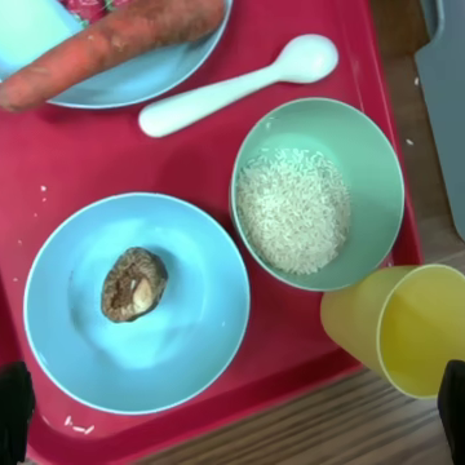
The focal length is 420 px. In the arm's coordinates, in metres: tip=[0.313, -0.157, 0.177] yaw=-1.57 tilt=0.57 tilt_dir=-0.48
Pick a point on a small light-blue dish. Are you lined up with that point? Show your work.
Small light-blue dish: at (194, 317)
Where the gripper would land: (162, 301)
Offset right in the picture ≈ 0.023 m
Offset up in the picture ≈ -0.014 m
Picture right, in the arm's axes = (cos(yaw), sin(yaw)) = (cos(-1.57), sin(-1.57)) = (0.001, -1.000)
Picture up, in the arm's axes = (-sin(yaw), cos(yaw)) = (1.000, 0.001)
Move = offset right × picture right + offset up × picture up = 0.023 × (0.001, -1.000) + (-0.014) × (1.000, 0.001) = (-0.014, -0.023) m
Goal = tip + move = (0.313, -0.157) + (-0.014, -0.023) = (0.299, -0.180) m
Length of the move = √((-0.014)² + (-0.023)²) = 0.027 m
Lined up (within 0.02 m)? 0.027 ≥ 0.02, so no
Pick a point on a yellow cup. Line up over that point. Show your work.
Yellow cup: at (403, 328)
Where the gripper would land: (162, 301)
Offset right in the picture ≈ 0.166 m
Offset up in the picture ≈ -0.024 m
Picture right, in the arm's axes = (cos(yaw), sin(yaw)) = (cos(-1.57), sin(-1.57)) = (0.001, -1.000)
Picture up, in the arm's axes = (-sin(yaw), cos(yaw)) = (1.000, 0.001)
Move = offset right × picture right + offset up × picture up = 0.166 × (0.001, -1.000) + (-0.024) × (1.000, 0.001) = (-0.024, -0.166) m
Goal = tip + move = (0.313, -0.157) + (-0.024, -0.166) = (0.289, -0.323) m
Length of the move = √((-0.024)² + (-0.166)²) = 0.168 m
Lined up already (within 0.02 m)? 0.168 ≥ 0.02, so no
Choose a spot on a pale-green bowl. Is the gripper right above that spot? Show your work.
Pale-green bowl: at (317, 194)
Where the gripper would land: (162, 301)
Offset right in the picture ≈ 0.109 m
Offset up in the picture ≈ 0.070 m
Picture right, in the arm's axes = (cos(yaw), sin(yaw)) = (cos(-1.57), sin(-1.57)) = (0.001, -1.000)
Picture up, in the arm's axes = (-sin(yaw), cos(yaw)) = (1.000, 0.001)
Move = offset right × picture right + offset up × picture up = 0.109 × (0.001, -1.000) + 0.070 × (1.000, 0.001) = (0.070, -0.109) m
Goal = tip + move = (0.313, -0.157) + (0.070, -0.109) = (0.383, -0.266) m
Length of the move = √(0.070² + (-0.109)²) = 0.130 m
Lined up (within 0.02 m)? 0.130 ≥ 0.02, so no
